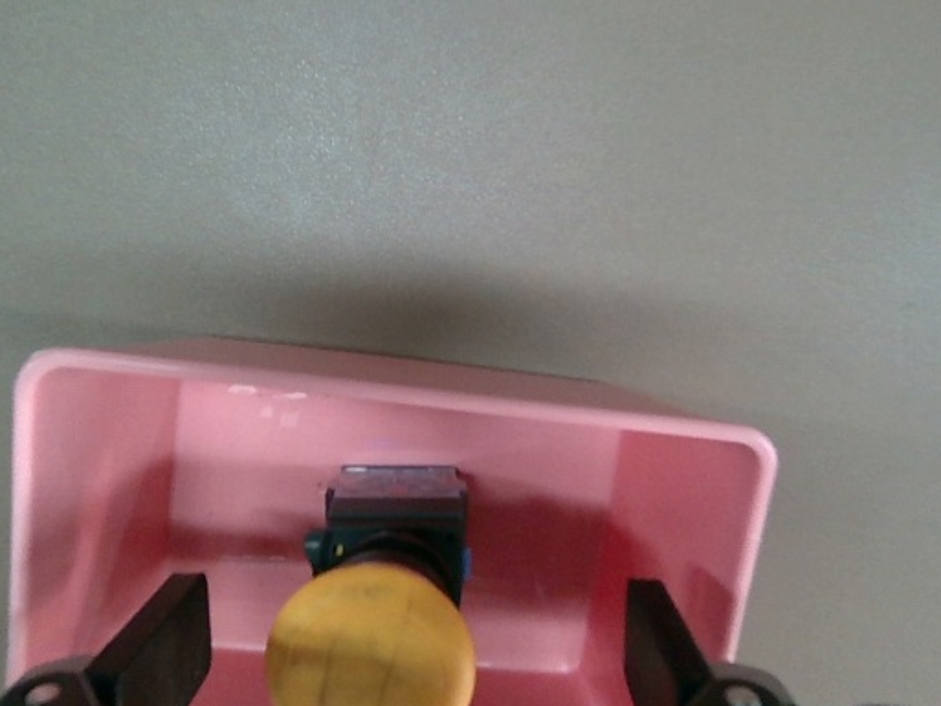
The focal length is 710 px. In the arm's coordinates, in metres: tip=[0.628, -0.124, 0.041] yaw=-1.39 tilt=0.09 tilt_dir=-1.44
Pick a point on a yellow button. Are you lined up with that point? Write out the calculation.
Yellow button: pixel (369, 648)
Going straight down, the gripper lands at: (423, 596)
Offset right in the image: about -0.011 m
Offset up in the image: about 0.009 m (measured parallel to the ground, though from here the point appears below the landing spot)
Image right, in the arm's axes = (cos(yaw), sin(yaw)) = (cos(-1.39), sin(-1.39)) = (0.180, -0.984)
Image up, in the arm's axes = (-sin(yaw), cos(yaw)) = (0.984, 0.180)
Move = offset right * image right + offset up * image up = -0.011 * (0.180, -0.984) + 0.009 * (0.984, 0.180) = (0.007, 0.012) m
Goal = tip + move = (0.628, -0.124) + (0.007, 0.012) = (0.635, -0.112) m
Distance to move = sqrt(0.007^2 + 0.012^2) = 0.014 m
Lined up (within 0.02 m)? 0.014 < 0.02, so yes
